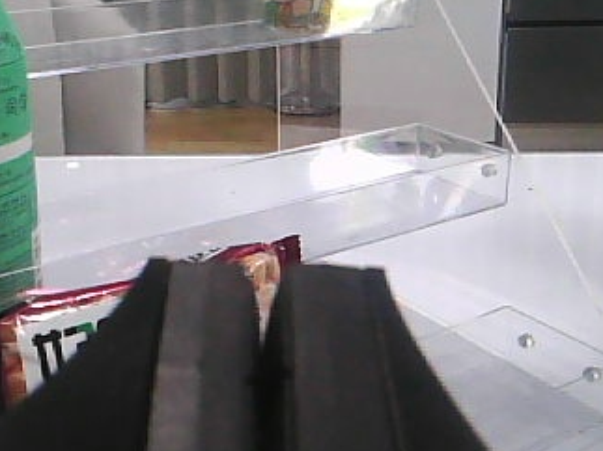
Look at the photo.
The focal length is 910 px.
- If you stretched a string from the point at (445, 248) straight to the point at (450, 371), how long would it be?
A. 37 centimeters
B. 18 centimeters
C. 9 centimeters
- B. 18 centimeters
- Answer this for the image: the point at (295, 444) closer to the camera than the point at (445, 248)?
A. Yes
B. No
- A. Yes
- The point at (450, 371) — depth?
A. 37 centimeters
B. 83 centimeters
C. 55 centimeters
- C. 55 centimeters
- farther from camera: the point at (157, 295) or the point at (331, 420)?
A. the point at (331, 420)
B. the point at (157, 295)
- B. the point at (157, 295)
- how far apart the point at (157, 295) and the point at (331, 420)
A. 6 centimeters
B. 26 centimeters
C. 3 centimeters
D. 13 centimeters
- C. 3 centimeters
